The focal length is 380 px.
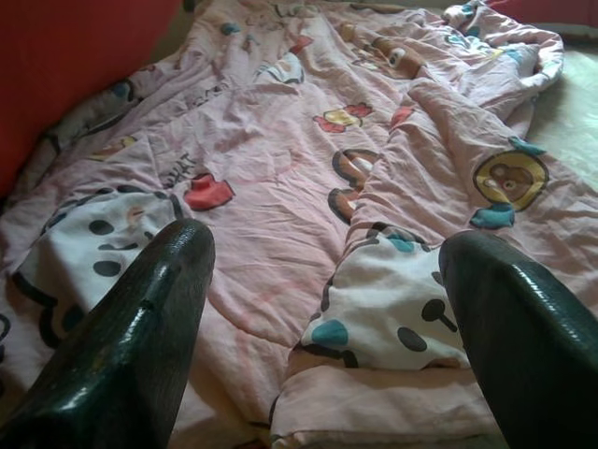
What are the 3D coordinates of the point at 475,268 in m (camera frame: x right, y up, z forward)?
(0.040, -0.010, 0.085)

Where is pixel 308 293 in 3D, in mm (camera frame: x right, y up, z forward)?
(10, -69, 374)

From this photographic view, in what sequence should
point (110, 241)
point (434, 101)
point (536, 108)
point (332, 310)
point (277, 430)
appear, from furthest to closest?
point (536, 108)
point (434, 101)
point (110, 241)
point (332, 310)
point (277, 430)

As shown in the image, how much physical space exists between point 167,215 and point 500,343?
0.411 metres

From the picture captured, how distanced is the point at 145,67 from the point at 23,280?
51.8cm

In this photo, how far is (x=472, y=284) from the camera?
0.086m

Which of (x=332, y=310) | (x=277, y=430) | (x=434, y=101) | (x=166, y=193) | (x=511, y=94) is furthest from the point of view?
(x=511, y=94)

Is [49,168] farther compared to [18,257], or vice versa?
[49,168]

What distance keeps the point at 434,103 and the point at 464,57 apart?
0.483 m

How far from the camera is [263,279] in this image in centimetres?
38.5

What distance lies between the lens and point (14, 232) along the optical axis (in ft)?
1.441

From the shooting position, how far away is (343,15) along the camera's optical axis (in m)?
1.176

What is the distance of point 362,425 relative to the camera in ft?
0.905

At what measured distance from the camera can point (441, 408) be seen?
0.946 ft

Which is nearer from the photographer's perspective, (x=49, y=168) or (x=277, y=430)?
(x=277, y=430)

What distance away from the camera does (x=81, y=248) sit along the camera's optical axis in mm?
373

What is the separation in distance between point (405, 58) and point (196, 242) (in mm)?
908

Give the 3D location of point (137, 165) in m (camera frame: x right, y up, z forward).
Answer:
(-0.210, 0.076, 0.490)

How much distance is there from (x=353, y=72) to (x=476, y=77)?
23.5 cm

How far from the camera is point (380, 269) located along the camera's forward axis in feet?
1.103

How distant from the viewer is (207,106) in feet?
1.977

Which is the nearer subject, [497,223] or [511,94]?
[497,223]

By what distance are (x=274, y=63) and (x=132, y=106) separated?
0.307m
